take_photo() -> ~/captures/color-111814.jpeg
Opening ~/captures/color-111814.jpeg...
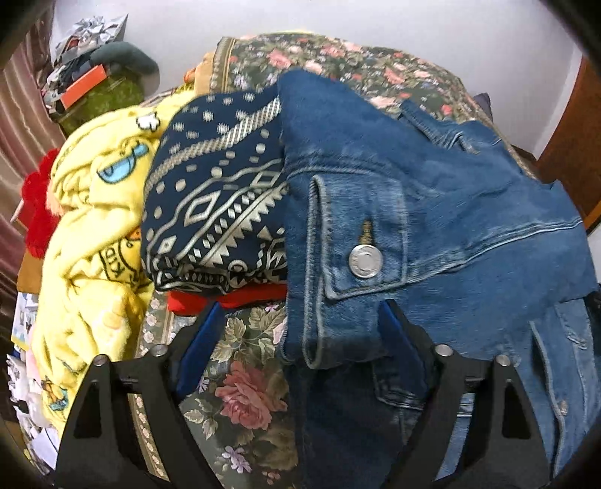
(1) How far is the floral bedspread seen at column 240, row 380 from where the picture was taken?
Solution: 0.151 m.
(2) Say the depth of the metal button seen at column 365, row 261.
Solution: 0.109 m.
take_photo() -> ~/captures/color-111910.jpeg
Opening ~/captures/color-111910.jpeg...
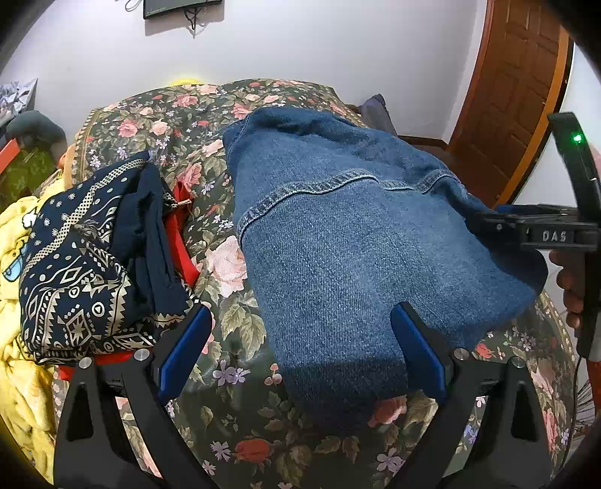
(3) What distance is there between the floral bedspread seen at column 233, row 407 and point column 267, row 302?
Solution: 0.077 m.
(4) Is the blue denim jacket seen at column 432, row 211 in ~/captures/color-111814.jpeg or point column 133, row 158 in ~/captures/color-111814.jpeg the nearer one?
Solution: The blue denim jacket seen at column 432, row 211 in ~/captures/color-111814.jpeg.
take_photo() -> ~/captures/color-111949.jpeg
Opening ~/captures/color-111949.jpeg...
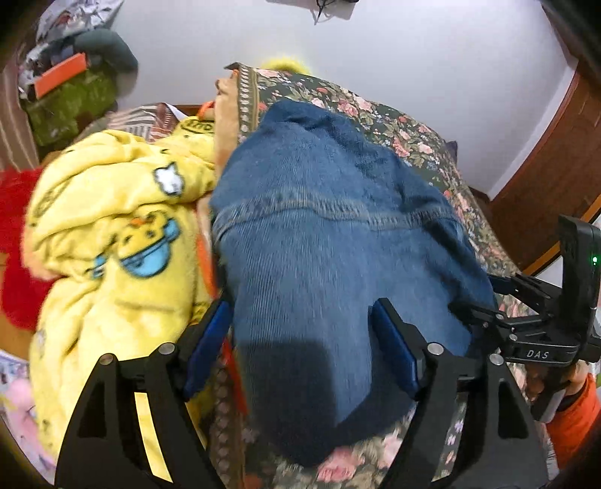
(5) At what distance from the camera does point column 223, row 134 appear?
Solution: 0.297 m.
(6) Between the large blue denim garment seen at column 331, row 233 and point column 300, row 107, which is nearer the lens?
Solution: The large blue denim garment seen at column 331, row 233.
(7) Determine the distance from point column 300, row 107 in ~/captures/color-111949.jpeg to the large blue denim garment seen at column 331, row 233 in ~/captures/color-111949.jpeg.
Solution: 0.148 m.
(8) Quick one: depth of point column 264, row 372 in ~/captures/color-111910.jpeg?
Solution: 0.136 m.
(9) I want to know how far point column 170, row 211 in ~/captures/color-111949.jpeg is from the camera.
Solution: 0.209 m.
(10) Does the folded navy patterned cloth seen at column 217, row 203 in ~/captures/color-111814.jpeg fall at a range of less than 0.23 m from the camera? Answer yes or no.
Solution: Yes.
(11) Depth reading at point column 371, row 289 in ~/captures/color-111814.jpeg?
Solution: 0.110 m.
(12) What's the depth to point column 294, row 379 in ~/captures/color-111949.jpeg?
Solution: 0.084 m.
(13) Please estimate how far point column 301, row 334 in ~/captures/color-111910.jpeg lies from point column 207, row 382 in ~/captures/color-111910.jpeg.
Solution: 0.089 m.
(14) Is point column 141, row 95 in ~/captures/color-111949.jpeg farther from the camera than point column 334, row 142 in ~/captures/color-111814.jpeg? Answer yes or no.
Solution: Yes.
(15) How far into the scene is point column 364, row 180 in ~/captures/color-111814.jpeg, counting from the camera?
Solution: 0.117 m.
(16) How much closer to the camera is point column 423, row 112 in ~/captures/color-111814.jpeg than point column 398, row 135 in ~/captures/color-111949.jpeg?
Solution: 0.245 m.
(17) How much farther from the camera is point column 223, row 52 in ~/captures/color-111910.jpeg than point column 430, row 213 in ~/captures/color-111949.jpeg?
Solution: 0.662 m.
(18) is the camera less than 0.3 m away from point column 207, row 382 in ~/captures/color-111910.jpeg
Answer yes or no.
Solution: Yes.
